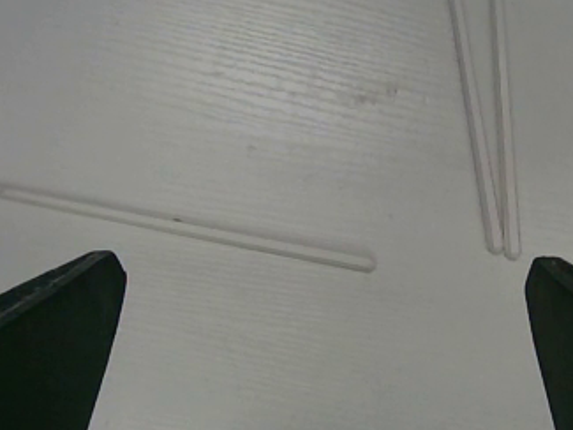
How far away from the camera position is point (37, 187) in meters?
0.34

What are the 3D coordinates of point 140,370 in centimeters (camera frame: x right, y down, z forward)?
(-6.8, 7.4, 33.6)

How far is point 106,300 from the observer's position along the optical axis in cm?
14.6

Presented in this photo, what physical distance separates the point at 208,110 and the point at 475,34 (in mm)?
138

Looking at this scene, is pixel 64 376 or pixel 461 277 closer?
pixel 64 376

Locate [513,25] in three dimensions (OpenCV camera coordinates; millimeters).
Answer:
(115, -96, 336)

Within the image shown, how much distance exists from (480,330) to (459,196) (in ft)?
0.22

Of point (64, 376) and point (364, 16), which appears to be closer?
point (64, 376)

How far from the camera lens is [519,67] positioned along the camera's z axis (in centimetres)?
33.5

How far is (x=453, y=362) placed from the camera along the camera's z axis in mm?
329

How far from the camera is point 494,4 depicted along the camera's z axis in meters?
0.34

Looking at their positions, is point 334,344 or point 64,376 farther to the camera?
point 334,344

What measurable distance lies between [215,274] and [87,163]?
82mm

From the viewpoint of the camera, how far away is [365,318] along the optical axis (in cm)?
33.2

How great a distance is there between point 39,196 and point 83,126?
0.131 feet

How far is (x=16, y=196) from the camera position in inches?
13.49

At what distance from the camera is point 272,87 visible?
1.115 feet

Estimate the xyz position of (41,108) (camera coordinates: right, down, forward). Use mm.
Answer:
(-119, -52, 344)

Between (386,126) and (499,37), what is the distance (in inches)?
2.85

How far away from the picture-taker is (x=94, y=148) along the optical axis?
0.34 meters

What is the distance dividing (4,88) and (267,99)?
0.13 m
